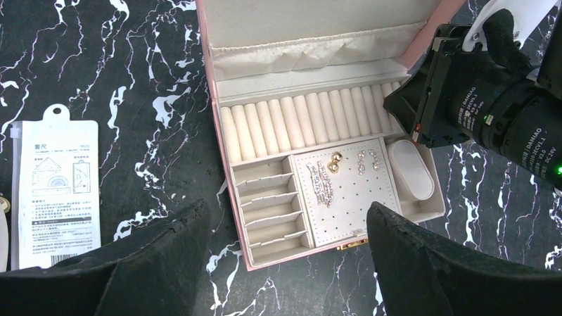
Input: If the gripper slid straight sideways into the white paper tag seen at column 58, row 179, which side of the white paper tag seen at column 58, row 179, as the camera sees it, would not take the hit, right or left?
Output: Left
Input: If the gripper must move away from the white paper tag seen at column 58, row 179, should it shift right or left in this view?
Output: Right
